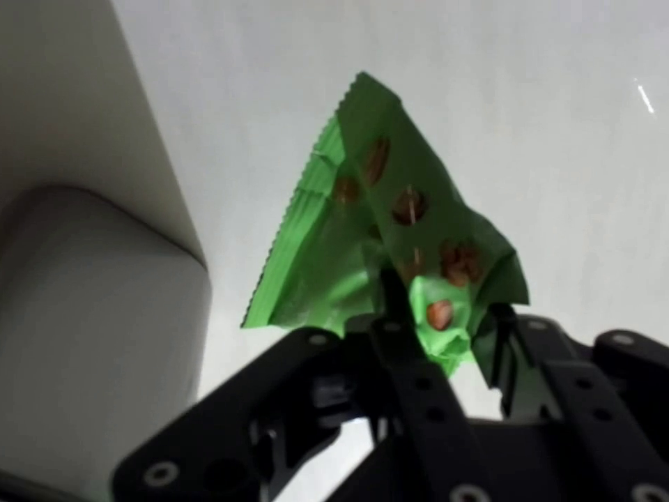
pixel (358, 194) distance to camera = 16.9 centimeters
larger camera distance pixel (206, 114) or pixel (234, 324) = Pixel (234, 324)
closer one (pixel (145, 342), pixel (420, 279)) = Pixel (420, 279)
depth reading for pixel (128, 259) = 26.2 centimeters
pixel (166, 338) distance from lens = 24.5 centimeters
